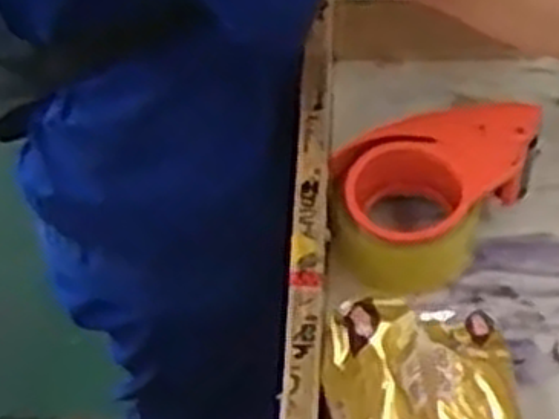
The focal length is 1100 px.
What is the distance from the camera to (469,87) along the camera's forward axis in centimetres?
85.7

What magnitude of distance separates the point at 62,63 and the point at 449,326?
338mm

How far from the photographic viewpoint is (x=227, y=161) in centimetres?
81.4

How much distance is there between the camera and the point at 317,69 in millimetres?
783

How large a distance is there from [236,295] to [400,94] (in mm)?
221

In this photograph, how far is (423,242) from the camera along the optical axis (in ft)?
2.318

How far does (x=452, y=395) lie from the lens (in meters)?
0.596

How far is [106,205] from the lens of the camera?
828mm

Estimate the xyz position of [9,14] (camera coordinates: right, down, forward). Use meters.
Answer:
(-0.188, -0.137, 0.797)

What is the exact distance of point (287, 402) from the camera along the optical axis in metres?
0.594

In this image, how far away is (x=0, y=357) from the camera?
7.268 feet

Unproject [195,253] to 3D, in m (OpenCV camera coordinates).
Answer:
(-0.066, 0.035, 0.880)

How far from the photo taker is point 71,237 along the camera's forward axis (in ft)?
2.797

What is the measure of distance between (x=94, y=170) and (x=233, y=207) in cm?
10.9

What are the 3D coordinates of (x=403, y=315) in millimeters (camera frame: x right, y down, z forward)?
(74, 63, 645)

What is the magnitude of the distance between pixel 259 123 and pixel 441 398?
28.4 cm
